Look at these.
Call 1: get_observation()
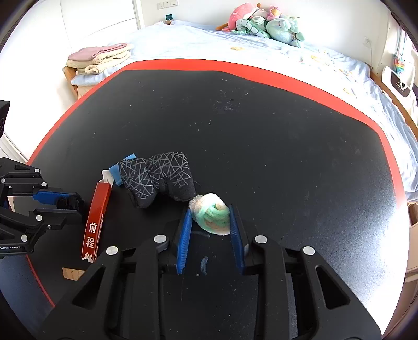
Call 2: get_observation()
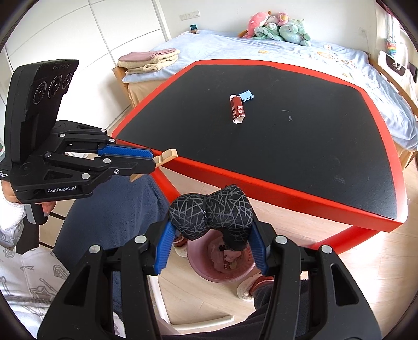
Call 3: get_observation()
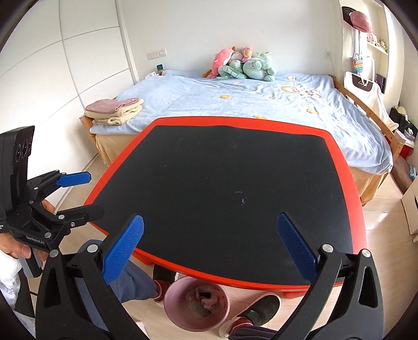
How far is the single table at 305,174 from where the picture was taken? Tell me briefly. It's 13.8 inches away.
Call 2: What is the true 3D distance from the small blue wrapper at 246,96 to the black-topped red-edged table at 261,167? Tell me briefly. Roughly 7.7 inches in a straight line.
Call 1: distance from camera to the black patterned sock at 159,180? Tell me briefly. 4.5 inches or so.
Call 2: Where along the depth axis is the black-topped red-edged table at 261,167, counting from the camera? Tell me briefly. It's 9.1 inches away.
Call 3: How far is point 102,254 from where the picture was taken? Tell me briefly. 2.5 inches or so.
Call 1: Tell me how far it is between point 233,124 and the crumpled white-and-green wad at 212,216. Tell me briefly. About 4.7 inches.
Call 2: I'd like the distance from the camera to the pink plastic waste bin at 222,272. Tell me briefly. It's roughly 20.4 inches from the lens.
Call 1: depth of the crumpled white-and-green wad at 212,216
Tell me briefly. I'd say 4.4 inches.
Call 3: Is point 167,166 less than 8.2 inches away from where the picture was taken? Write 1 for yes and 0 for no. 0
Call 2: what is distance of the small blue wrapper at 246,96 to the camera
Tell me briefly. The camera is 13.3 inches from the small blue wrapper at 246,96.
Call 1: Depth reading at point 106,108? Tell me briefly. Maybe 9.3 inches.
